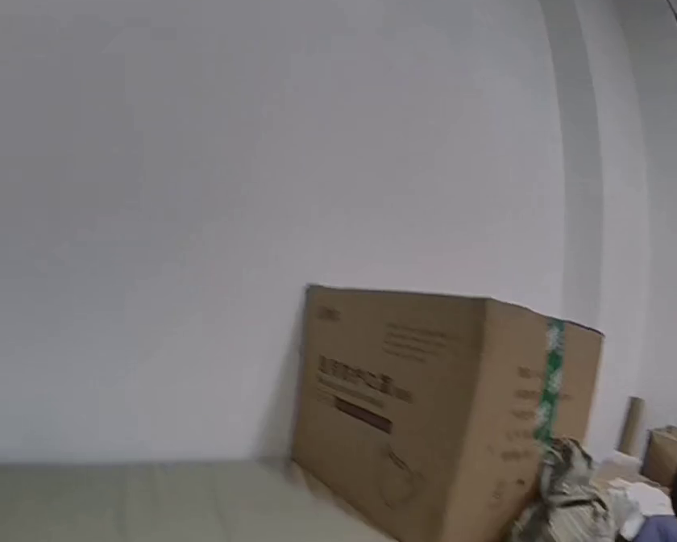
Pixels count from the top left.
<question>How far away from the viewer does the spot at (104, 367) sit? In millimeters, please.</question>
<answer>It's roughly 955 millimeters from the lens.</answer>
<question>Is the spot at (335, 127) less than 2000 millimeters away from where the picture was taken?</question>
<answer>yes</answer>
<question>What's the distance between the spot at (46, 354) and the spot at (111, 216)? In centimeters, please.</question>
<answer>My estimate is 36 centimeters.</answer>
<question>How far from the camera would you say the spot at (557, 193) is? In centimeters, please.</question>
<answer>About 207 centimeters.</answer>
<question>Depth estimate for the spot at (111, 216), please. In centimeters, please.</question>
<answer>Depth: 99 centimeters.</answer>
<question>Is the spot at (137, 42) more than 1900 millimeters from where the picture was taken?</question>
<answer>no</answer>
